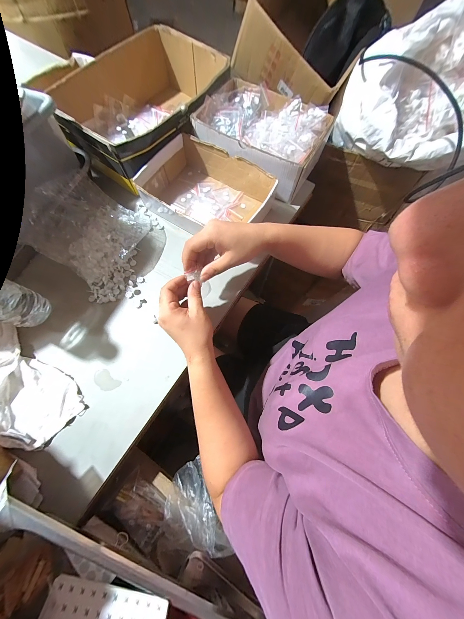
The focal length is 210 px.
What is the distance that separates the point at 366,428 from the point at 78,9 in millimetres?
1552

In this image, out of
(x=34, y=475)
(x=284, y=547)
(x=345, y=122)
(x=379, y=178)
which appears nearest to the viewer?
(x=284, y=547)

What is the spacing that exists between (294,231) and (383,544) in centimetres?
33.6

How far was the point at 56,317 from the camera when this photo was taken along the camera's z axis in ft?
1.264

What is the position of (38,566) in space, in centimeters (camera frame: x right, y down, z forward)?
(-21.9, 28.9, 23.6)

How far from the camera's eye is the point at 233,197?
0.468 meters

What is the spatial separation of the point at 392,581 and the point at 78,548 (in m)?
0.292

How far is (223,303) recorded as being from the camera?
396mm

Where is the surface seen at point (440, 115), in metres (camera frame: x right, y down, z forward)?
(0.369, -0.343, 0.370)

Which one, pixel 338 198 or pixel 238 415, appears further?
pixel 338 198

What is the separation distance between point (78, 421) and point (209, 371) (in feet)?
0.751

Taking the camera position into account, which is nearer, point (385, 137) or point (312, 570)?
point (312, 570)

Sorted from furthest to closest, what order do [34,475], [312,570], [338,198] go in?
[338,198], [34,475], [312,570]

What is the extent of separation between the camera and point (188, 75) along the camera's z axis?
53.2 cm

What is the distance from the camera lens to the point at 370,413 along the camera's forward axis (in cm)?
18.9

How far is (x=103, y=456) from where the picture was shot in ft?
1.040

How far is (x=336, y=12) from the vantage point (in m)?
0.465

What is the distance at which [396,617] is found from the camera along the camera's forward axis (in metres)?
0.106

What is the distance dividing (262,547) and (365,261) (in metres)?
0.360

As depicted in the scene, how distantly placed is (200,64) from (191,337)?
64.9 cm

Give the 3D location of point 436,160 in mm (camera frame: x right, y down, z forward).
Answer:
(375, -274, 385)

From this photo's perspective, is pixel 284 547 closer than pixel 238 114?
Yes

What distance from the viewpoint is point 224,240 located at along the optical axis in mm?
289
